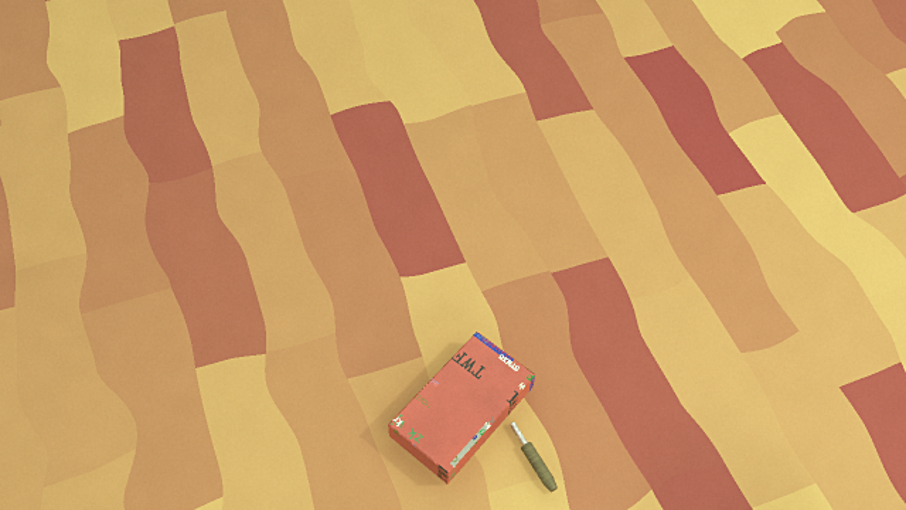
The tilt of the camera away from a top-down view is 34°.
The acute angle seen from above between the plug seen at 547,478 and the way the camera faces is 31°.
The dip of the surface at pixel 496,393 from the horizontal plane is 0°.
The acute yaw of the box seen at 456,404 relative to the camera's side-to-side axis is 50°.
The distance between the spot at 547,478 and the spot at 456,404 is 3 inches.
